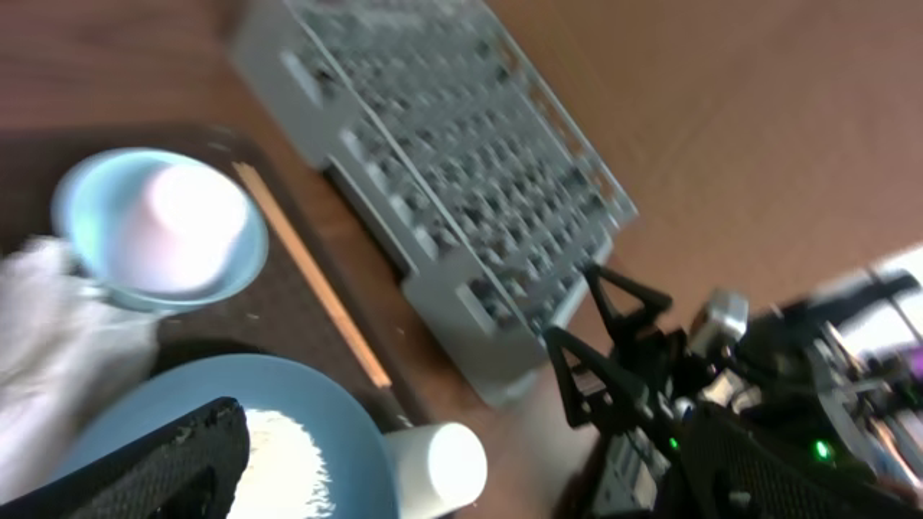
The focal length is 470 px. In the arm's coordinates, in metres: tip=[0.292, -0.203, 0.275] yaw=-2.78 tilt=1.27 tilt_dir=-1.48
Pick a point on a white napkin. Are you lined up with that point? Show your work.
White napkin: pixel (78, 345)
Going straight down, the gripper lands: below the image
Offset right in the image ~ -0.075 m
Offset up in the image ~ 0.102 m
Image right, in the arm's axes = (cos(yaw), sin(yaw)) = (cos(-2.78), sin(-2.78)) = (-0.935, -0.354)
Image up, in the arm's axes = (-sin(yaw), cos(yaw)) = (0.354, -0.935)
Move = offset right * image right + offset up * image up = -0.075 * (-0.935, -0.354) + 0.102 * (0.354, -0.935) = (0.106, -0.069) m
Goal = tip + move = (0.292, -0.203) + (0.106, -0.069) = (0.398, -0.272) m
Length of the move = sqrt(0.106**2 + (-0.069)**2) = 0.126 m
Lined up (within 0.02 m)? 0.126 >= 0.02, so no
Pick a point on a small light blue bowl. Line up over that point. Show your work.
Small light blue bowl: pixel (97, 192)
Going straight down, the gripper lands: below the image
Offset right in the image ~ -0.109 m
Offset up in the image ~ 0.189 m
Image right, in the arm's axes = (cos(yaw), sin(yaw)) = (cos(-2.78), sin(-2.78)) = (-0.935, -0.354)
Image up, in the arm's axes = (-sin(yaw), cos(yaw)) = (0.354, -0.935)
Move = offset right * image right + offset up * image up = -0.109 * (-0.935, -0.354) + 0.189 * (0.354, -0.935) = (0.169, -0.138) m
Goal = tip + move = (0.292, -0.203) + (0.169, -0.138) = (0.461, -0.341) m
Length of the move = sqrt(0.169**2 + (-0.138)**2) = 0.218 m
Lined up to begin with (within 0.02 m)? 0.218 >= 0.02, so no
